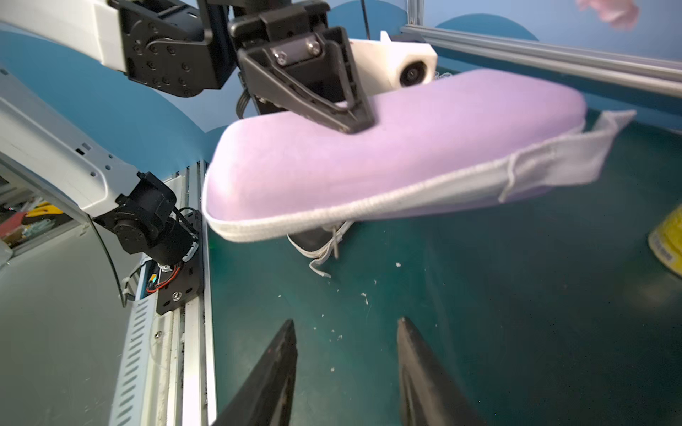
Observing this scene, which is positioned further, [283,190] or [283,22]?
[283,22]

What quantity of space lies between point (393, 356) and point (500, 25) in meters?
0.711

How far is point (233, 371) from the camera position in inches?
11.82

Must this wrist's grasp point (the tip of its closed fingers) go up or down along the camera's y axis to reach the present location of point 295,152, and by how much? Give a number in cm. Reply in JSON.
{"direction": "up", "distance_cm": 7.5}

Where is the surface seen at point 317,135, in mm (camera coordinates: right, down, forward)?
(-11, -34, 123)

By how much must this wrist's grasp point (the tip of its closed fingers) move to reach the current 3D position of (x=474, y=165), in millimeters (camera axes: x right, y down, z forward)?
(57, -67, 7)

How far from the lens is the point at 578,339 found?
0.785ft

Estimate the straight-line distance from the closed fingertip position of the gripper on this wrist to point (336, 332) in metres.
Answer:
0.225

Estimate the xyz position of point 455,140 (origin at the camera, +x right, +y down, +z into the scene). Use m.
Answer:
(0.051, -0.027, 0.105)

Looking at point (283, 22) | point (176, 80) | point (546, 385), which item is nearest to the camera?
point (283, 22)

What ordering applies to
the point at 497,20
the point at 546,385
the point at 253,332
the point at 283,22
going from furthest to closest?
the point at 497,20
the point at 253,332
the point at 546,385
the point at 283,22

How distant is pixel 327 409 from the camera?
0.251 m

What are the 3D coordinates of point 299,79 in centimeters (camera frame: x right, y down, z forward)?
(-2.4, -7.3, 14.7)

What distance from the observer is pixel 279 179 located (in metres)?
0.103

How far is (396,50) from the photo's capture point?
186 millimetres

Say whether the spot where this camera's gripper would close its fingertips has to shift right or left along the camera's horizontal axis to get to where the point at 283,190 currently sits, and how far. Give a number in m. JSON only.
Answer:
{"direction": "left", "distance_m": 0.024}

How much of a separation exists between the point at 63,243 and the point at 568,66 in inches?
45.65

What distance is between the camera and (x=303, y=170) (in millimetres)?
105

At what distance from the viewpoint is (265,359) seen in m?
0.074

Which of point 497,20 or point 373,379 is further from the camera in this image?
point 497,20

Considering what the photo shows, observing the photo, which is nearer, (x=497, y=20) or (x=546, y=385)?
(x=546, y=385)

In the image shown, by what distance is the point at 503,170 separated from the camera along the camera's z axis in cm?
9.9

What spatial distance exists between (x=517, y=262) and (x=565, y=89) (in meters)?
0.250

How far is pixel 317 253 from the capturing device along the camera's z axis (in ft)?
1.198

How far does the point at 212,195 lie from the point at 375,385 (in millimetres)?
254

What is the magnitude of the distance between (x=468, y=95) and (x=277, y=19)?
120 millimetres

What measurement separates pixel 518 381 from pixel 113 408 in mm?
479
